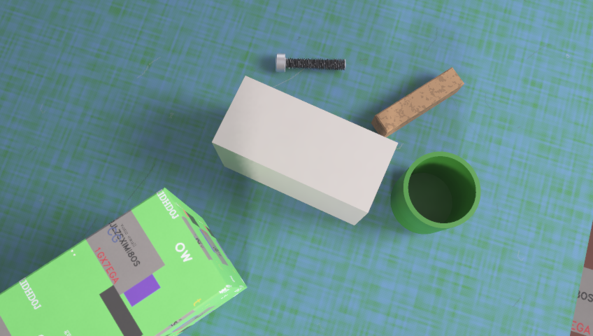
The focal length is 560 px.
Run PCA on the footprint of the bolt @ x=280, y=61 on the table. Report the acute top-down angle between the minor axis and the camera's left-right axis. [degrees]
87

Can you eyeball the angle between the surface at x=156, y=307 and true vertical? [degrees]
90

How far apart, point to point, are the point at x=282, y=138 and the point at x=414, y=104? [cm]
9.8

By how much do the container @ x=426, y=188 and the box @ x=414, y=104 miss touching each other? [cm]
2.6

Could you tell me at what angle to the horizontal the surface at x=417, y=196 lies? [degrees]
0

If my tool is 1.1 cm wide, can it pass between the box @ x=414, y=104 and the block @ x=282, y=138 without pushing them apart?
Yes.

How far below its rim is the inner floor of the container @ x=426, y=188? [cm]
4.3

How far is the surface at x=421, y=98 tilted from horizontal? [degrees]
0

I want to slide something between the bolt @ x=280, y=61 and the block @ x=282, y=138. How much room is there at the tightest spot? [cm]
2.9

